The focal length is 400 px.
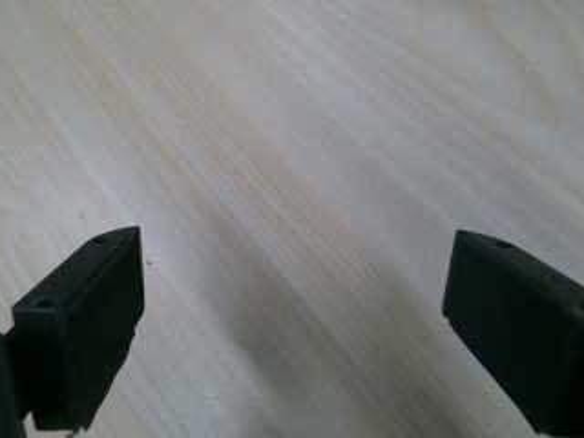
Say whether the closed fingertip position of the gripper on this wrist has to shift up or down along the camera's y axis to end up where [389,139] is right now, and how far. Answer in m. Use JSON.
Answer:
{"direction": "up", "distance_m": 0.033}

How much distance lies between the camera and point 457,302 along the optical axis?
0.094 metres

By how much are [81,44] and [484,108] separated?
155 mm

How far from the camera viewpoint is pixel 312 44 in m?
0.147

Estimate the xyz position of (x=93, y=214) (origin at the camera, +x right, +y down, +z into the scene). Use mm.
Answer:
(-73, -2, 140)

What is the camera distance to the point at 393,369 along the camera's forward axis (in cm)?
12.4

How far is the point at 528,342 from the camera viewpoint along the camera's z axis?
7.4cm

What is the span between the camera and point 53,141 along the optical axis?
14.8cm

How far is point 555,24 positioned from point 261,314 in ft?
0.449

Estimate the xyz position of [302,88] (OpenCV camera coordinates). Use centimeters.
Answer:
(0.3, -4.7, 14.3)

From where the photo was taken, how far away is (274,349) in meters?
0.127

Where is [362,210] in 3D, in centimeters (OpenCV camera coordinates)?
(2.3, -0.3, 13.3)

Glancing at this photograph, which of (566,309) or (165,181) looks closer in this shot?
(566,309)

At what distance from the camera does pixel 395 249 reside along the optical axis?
130 mm

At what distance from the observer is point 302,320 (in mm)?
128

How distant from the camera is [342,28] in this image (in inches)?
5.78

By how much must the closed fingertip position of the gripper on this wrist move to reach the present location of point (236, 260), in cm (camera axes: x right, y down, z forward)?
(-1.7, 0.7, 2.1)

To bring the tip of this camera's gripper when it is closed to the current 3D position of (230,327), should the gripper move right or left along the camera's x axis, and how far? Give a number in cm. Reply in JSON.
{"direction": "left", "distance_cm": 1.8}

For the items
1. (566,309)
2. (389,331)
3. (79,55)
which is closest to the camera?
(566,309)

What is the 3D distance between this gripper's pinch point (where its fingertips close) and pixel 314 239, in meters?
0.022

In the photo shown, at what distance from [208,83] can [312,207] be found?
62 mm

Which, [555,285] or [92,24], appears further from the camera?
[92,24]

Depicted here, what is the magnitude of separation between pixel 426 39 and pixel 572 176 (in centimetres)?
6.5

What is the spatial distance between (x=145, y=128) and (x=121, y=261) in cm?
8.2

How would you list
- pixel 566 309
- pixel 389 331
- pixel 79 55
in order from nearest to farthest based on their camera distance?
pixel 566 309
pixel 389 331
pixel 79 55

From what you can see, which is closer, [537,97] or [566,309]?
[566,309]

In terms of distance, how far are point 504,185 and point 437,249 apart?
0.029 meters
